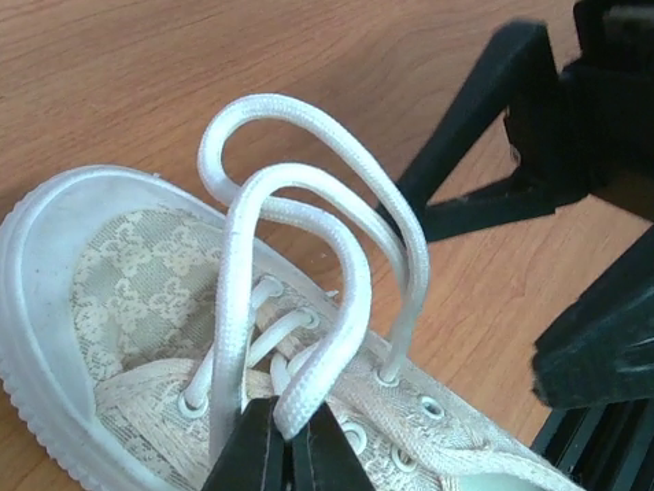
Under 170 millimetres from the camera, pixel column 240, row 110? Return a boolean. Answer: true
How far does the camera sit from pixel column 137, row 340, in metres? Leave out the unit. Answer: 0.172
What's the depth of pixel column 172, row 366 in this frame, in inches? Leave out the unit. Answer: 6.2
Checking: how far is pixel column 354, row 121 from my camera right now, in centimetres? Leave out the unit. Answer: 29.9
